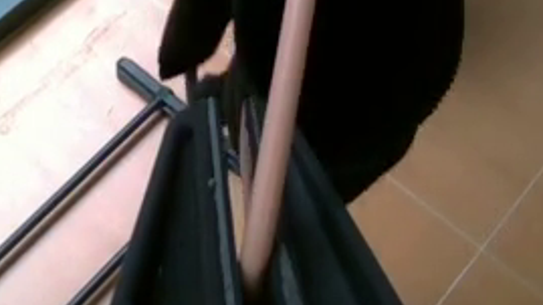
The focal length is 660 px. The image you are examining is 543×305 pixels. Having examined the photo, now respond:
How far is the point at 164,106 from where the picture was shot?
1.25m

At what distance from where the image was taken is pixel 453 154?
1282 mm

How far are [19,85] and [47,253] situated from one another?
1.193 feet

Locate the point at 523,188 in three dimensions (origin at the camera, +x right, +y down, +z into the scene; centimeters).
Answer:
(44.6, 6.6, 125.5)

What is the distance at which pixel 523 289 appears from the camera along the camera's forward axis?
3.829ft

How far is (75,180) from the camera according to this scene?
3.844 feet

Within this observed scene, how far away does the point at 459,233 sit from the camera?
1.21 m

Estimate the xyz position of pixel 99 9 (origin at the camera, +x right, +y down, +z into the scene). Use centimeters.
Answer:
(-36.9, -30.7, 137.2)

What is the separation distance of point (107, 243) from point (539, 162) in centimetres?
80.2

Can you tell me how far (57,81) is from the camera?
1281mm

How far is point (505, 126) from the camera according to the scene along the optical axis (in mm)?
1317

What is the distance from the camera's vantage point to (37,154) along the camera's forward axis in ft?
3.95

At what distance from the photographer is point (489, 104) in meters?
1.34

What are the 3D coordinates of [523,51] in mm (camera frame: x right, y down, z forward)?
(499, -203, 1403)
